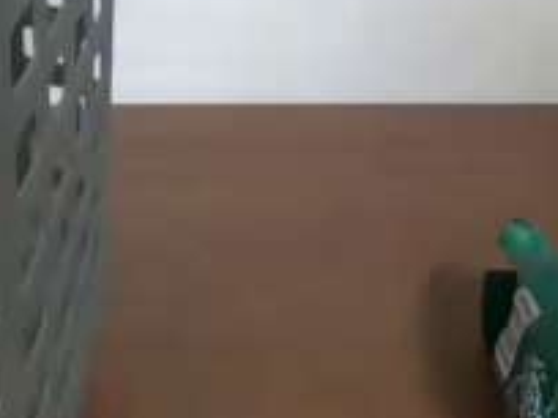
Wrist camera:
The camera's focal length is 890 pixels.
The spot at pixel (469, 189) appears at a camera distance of 0.53 m.
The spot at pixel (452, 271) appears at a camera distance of 0.45 m.
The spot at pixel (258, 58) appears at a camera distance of 0.62 m.
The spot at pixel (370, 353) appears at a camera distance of 0.39 m.
